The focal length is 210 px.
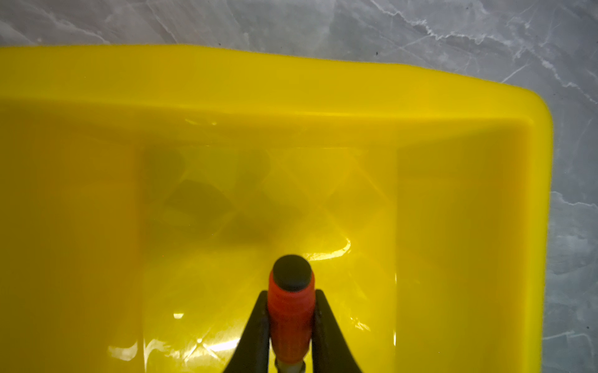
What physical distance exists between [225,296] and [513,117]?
161mm

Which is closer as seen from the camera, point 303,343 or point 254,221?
point 303,343

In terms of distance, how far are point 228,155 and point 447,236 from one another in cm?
12.8

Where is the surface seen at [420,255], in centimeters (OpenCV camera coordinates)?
(7.8, 4.2, 12.9)

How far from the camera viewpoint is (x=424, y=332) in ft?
0.42

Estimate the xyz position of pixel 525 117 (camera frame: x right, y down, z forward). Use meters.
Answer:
(0.087, -0.023, 0.078)

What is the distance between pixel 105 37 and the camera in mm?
117

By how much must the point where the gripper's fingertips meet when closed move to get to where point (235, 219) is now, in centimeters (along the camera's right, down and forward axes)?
(-3.5, -3.0, 3.4)

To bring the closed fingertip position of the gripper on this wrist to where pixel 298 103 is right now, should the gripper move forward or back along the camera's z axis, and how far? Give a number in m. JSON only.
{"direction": "back", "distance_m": 0.029}

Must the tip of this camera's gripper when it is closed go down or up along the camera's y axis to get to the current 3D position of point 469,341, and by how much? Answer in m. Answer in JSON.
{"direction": "down", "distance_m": 0.021}

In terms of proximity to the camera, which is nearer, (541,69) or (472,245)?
(472,245)

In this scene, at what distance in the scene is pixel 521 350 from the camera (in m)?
0.08

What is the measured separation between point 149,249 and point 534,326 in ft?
0.59

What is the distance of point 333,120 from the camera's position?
7.2cm

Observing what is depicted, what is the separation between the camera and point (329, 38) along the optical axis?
0.456 feet

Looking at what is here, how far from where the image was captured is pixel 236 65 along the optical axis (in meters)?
0.06

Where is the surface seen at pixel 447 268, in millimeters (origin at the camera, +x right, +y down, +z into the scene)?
(81, 42, 110)

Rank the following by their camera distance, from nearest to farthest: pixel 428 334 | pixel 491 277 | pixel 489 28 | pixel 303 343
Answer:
1. pixel 303 343
2. pixel 491 277
3. pixel 428 334
4. pixel 489 28

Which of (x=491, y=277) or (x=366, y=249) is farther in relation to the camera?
(x=366, y=249)

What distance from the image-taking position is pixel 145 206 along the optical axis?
11.6 centimetres

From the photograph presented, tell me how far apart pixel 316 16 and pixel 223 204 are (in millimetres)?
128

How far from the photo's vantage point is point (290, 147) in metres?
0.13

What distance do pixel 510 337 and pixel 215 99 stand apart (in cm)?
14.1

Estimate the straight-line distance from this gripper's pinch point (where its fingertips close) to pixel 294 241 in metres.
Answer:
0.04

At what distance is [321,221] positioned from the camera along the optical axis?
138 millimetres

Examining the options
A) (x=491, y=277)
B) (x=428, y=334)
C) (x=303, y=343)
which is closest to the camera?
(x=303, y=343)

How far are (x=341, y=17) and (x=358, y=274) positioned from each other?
6.44 inches
